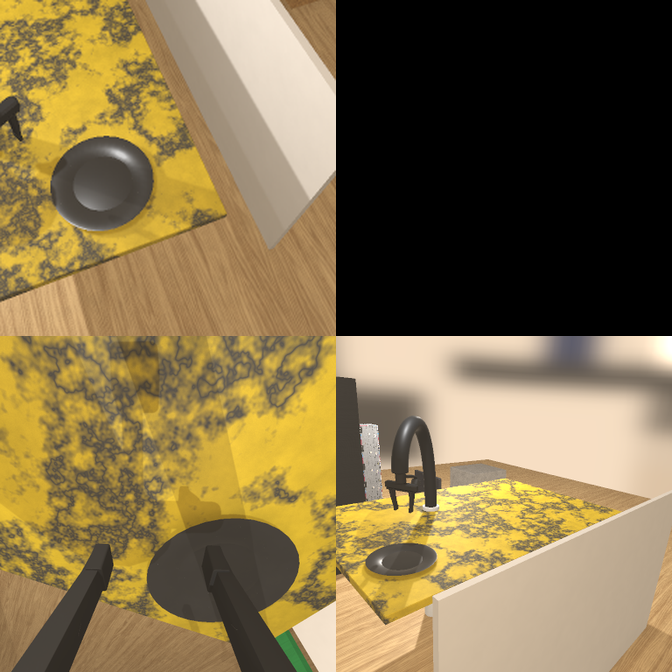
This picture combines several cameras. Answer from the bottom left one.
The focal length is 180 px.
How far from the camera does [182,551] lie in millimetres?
275

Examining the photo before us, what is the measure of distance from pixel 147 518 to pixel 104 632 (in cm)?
193.2

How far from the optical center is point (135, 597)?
1.121 feet

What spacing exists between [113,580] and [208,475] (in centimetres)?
24.8

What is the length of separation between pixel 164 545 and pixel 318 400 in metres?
0.248

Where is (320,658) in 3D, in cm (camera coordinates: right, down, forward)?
(44.5, 45.3, 54.0)

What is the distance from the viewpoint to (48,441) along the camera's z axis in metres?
0.201

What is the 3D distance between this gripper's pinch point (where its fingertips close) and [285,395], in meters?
0.210

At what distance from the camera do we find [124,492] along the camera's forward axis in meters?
0.236

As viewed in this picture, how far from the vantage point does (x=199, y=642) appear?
1.775m

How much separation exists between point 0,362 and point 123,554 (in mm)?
269

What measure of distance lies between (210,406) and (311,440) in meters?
0.127

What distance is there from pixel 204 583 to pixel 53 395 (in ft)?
1.139

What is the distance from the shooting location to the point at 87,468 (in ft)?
0.717

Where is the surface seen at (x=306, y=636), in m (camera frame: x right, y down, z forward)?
(0.443, 0.427, 0.590)

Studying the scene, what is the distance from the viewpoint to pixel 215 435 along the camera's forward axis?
0.207 m

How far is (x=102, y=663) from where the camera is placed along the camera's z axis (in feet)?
6.413

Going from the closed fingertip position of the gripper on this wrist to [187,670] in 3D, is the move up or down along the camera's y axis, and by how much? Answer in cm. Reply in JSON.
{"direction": "down", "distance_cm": 190.3}

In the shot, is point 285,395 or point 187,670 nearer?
point 285,395

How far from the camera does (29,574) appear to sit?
0.304 m

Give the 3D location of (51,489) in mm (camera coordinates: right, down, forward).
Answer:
(-156, -19, 230)
